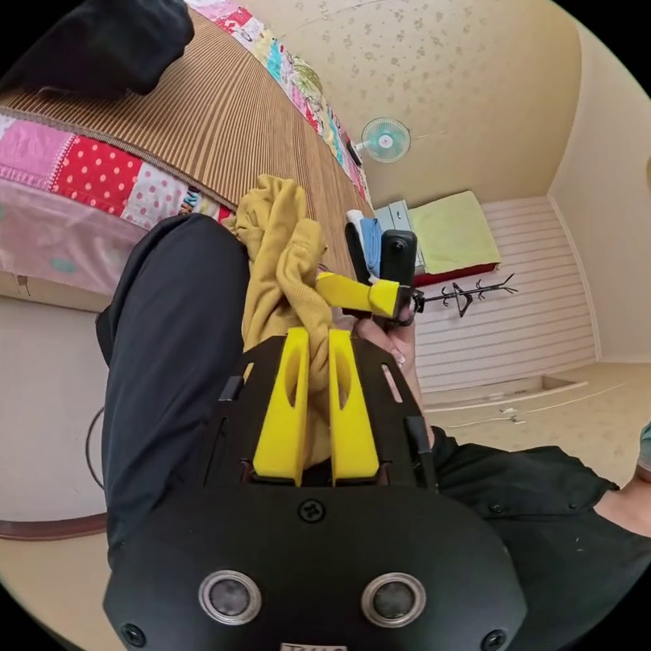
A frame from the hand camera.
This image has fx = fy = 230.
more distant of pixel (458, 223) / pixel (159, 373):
pixel (458, 223)
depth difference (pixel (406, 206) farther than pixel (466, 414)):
1.10 m
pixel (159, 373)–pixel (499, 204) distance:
3.90 m
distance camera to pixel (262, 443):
0.07 m
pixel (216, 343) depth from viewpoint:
0.23 m
